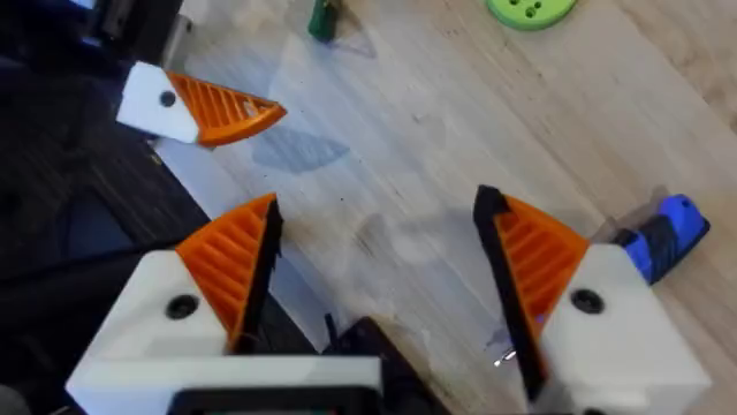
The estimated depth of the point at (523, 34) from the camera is 0.431 metres.
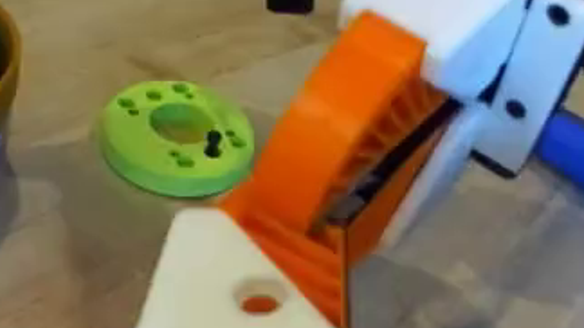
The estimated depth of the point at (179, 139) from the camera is 0.403 metres.
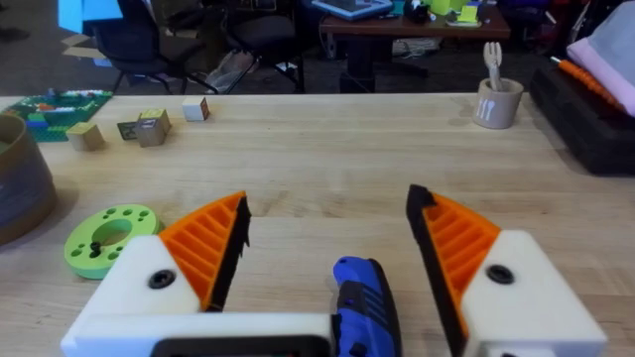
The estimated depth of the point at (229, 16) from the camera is 2.386 metres.
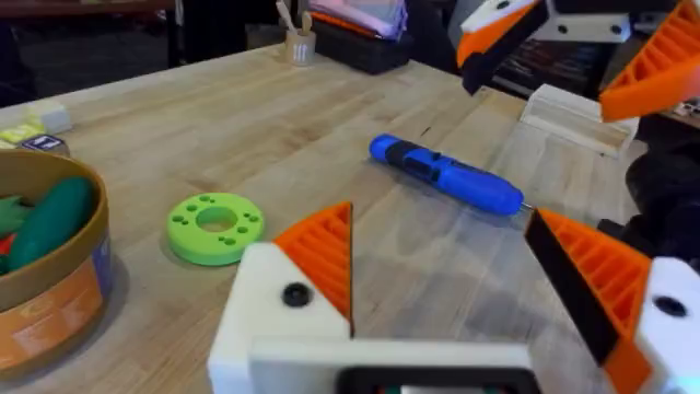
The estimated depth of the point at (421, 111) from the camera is 0.731 metres.
